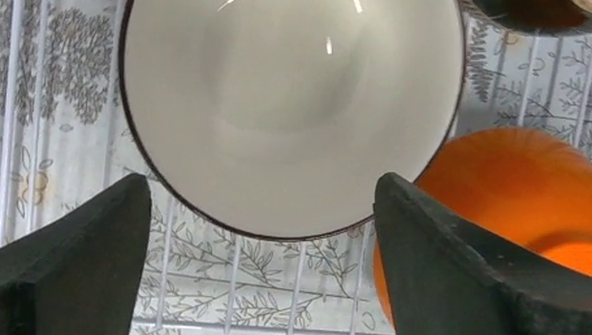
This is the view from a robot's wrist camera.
- larger camera distance the orange bowl at x=527, y=202 or point x=472, y=305: The orange bowl at x=527, y=202
- larger camera distance point x=448, y=42 or point x=262, y=257: Point x=262, y=257
- larger camera distance point x=548, y=326 or point x=298, y=296: Point x=298, y=296
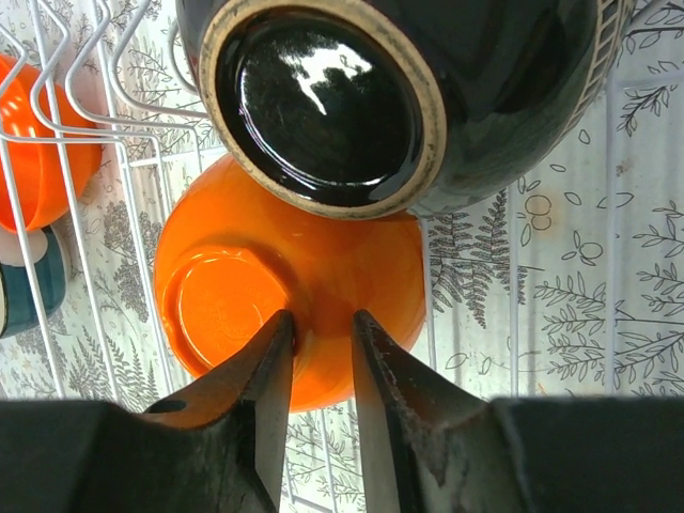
- larger camera distance the dark brown bowl at x=328, y=102 or point x=625, y=362: Point x=625, y=362
- larger camera distance point x=487, y=51 or point x=237, y=315: Point x=237, y=315
- larger camera distance point x=249, y=283 or point x=10, y=226: Point x=10, y=226
